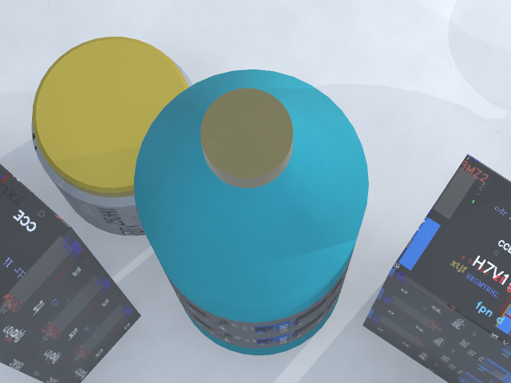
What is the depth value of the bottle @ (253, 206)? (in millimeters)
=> 505
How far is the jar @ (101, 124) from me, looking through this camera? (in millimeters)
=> 690
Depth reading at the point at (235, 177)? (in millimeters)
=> 477
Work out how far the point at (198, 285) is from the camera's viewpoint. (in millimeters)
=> 548
